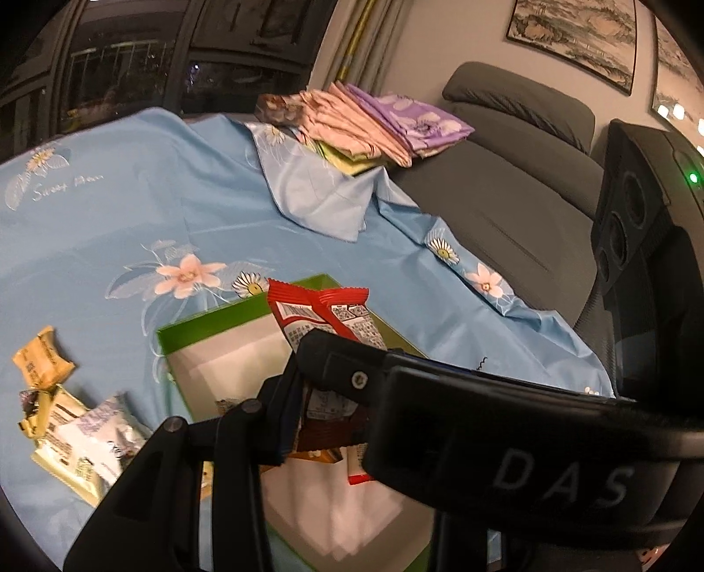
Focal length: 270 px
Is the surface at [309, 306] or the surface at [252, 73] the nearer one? The surface at [309, 306].
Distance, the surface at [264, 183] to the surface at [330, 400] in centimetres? 53.5 centimetres.
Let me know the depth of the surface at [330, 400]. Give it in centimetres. 9.8 centimetres.
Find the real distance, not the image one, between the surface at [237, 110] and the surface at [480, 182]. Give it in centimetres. 119.1 centimetres.
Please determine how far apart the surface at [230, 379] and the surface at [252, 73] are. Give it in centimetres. 140.3 centimetres.
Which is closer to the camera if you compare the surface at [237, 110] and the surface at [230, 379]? The surface at [230, 379].
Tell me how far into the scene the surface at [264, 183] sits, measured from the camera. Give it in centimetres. 52.5 centimetres.
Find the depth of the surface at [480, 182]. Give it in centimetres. 61.0 centimetres.
